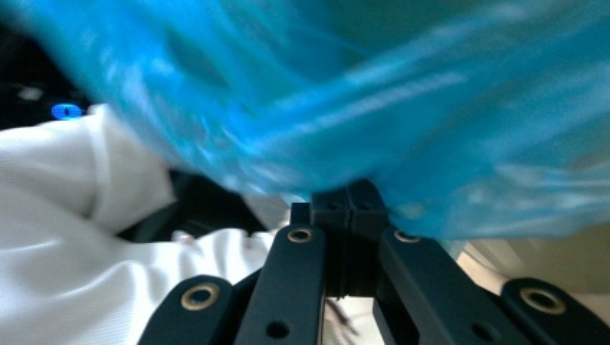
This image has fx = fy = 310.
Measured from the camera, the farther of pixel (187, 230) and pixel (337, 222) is pixel (187, 230).
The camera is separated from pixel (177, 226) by 17.8 inches.
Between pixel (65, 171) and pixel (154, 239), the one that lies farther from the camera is pixel (154, 239).
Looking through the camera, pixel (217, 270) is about 13.9 inches away.
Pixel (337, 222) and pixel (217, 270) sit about 12.2 inches from each other.
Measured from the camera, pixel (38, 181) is 13.3 inches away.
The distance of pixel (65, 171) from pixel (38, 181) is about 1.1 inches.
